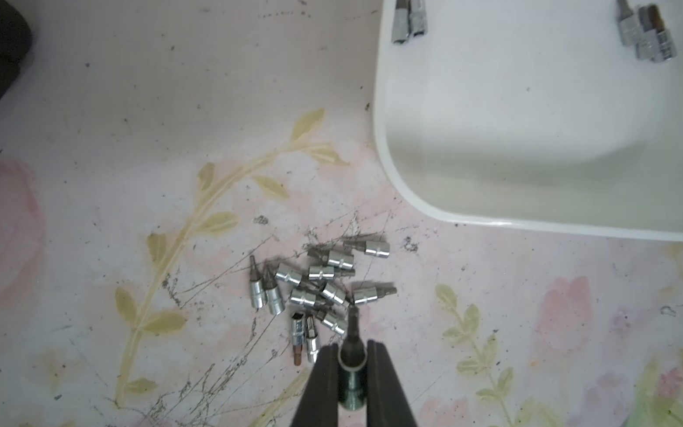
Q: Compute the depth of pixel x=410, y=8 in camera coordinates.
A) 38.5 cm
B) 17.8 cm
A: B)
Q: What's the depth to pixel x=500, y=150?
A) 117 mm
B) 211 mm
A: B)
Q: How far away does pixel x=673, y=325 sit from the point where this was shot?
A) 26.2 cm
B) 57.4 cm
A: A)
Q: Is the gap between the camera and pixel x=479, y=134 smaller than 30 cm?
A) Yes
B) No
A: A)
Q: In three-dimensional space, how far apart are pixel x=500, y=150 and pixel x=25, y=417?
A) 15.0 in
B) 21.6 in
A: A)
